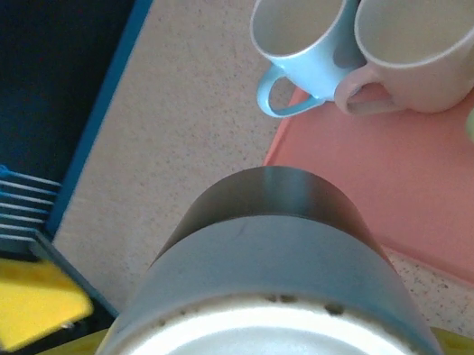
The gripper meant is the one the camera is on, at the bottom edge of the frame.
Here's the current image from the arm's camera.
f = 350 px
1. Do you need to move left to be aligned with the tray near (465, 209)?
No
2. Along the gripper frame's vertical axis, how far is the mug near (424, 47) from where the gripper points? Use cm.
Up by 7 cm
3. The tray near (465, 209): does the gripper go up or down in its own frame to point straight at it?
Down
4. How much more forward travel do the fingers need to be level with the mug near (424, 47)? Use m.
0.19 m
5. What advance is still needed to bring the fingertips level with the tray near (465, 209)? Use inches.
7 in
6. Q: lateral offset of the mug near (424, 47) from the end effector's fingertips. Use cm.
Right by 10 cm
